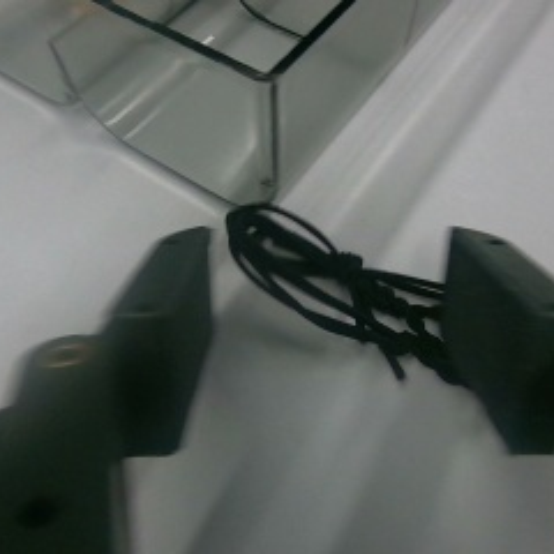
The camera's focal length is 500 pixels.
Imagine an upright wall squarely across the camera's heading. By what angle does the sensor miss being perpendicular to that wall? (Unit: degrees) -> 28
